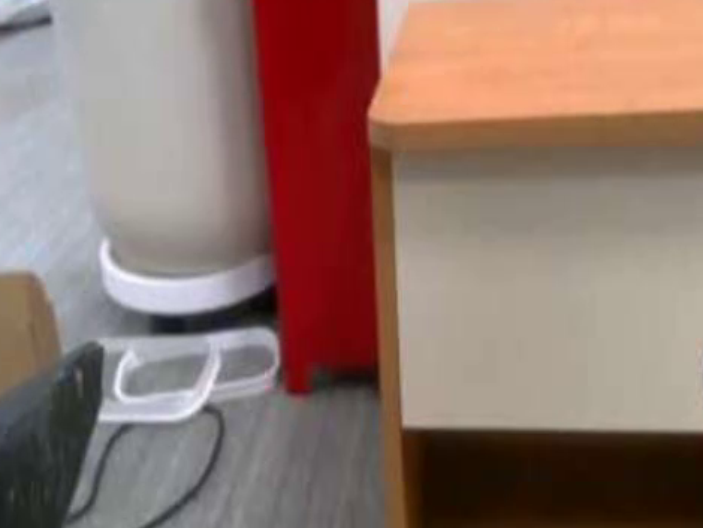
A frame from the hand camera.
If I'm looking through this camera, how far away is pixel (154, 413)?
1044 mm from the camera.
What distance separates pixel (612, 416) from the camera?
It's roughly 472 mm from the lens.
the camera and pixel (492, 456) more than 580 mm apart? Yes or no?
Yes.
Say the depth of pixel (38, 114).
2471 mm, roughly.
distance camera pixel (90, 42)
Approximately 1040 mm.
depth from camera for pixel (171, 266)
That's 1153 mm.
